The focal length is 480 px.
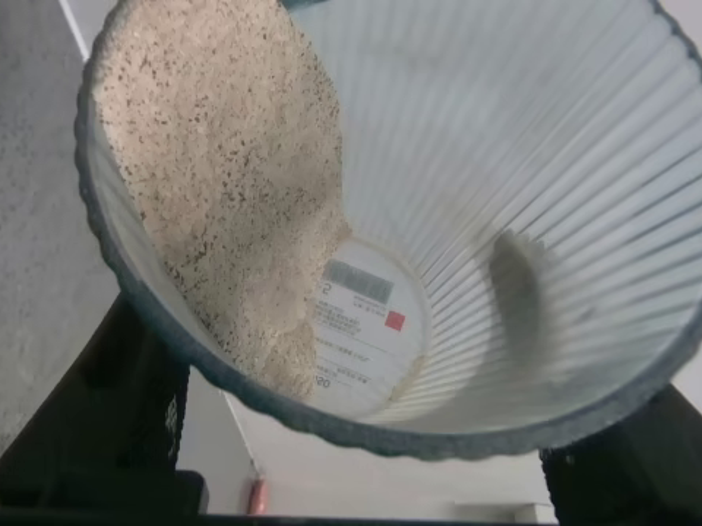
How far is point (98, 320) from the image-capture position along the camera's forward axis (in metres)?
0.38

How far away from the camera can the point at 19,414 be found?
0.936ft

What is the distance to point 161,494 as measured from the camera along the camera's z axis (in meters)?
0.06

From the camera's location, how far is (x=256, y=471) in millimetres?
1173

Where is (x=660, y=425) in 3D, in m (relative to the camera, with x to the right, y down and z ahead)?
(0.049, 0.026, 0.079)

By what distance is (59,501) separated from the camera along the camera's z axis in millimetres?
59

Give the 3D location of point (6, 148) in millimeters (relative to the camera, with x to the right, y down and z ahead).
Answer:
(-197, -66, 255)

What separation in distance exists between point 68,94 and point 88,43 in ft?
0.13

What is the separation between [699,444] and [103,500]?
0.09 meters

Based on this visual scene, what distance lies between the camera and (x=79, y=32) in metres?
0.31

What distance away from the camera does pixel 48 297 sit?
0.31m

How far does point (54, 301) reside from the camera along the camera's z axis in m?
0.31

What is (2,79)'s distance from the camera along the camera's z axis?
0.25 meters

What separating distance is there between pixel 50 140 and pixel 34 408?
7.03 inches

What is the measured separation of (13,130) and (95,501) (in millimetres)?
278

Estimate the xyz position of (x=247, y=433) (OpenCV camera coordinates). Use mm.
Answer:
(-235, 386, 1055)
